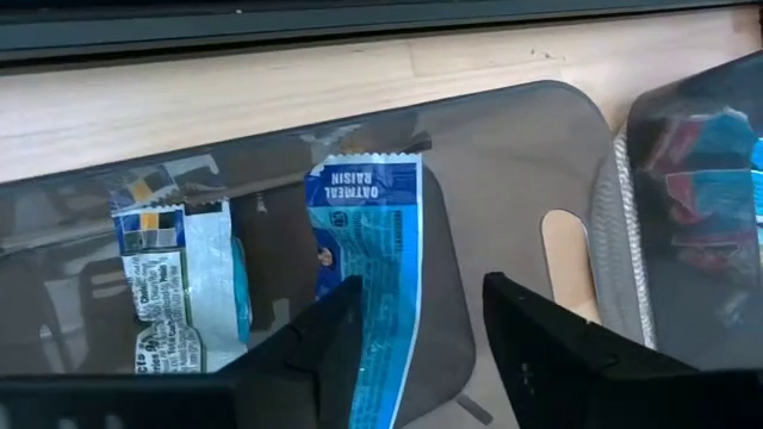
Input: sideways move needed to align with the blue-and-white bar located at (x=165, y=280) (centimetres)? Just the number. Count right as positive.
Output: -7.6
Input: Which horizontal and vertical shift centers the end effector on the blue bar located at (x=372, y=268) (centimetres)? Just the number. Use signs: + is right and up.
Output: [-1.3, +0.8]
